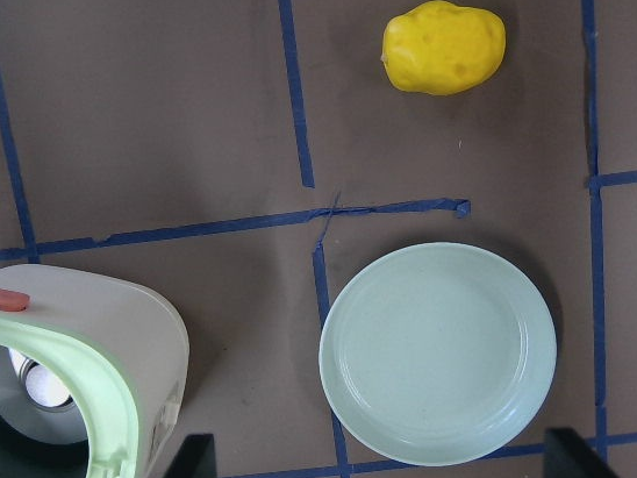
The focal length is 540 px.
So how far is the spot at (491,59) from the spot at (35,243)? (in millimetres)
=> ~402 millimetres
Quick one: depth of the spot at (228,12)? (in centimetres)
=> ~43.2 centimetres
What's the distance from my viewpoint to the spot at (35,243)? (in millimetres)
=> ~472 millimetres
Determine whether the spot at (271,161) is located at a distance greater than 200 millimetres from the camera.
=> yes
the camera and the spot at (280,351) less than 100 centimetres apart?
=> yes
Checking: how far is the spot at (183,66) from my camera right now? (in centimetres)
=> ~44.1 centimetres
